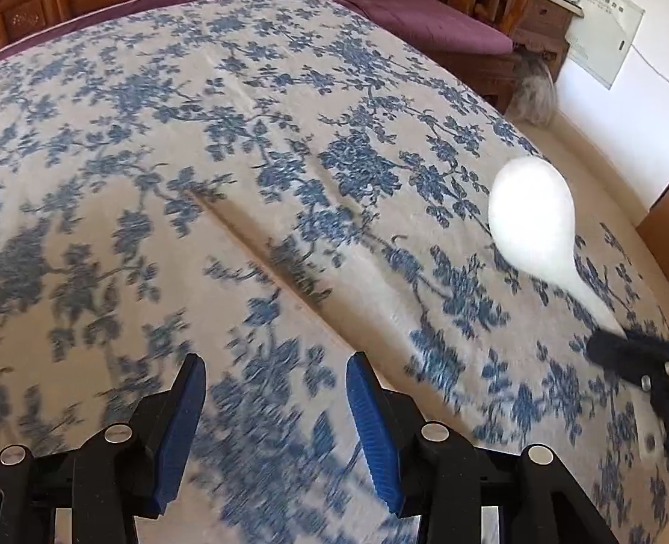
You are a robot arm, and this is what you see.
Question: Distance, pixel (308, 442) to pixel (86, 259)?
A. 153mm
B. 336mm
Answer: A

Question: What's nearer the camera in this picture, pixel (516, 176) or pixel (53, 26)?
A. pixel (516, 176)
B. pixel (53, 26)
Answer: A

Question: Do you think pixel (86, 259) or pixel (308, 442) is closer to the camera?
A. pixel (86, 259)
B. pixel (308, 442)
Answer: B

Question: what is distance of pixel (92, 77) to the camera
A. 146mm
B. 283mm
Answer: B

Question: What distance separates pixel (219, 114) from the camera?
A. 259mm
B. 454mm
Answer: A

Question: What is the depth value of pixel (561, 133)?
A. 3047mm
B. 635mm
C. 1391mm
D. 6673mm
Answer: C

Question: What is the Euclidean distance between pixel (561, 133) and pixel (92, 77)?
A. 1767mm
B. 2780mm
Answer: A

